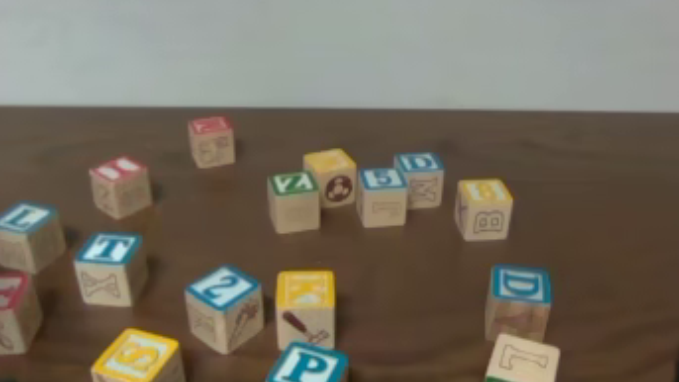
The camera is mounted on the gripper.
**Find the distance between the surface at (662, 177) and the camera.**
0.526 m.

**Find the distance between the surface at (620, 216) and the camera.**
0.469 m.

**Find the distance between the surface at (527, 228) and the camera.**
0.453 m.

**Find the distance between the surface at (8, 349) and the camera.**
0.334 m.

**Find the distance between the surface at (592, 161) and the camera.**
0.544 m.

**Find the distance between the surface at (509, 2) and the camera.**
0.587 m.

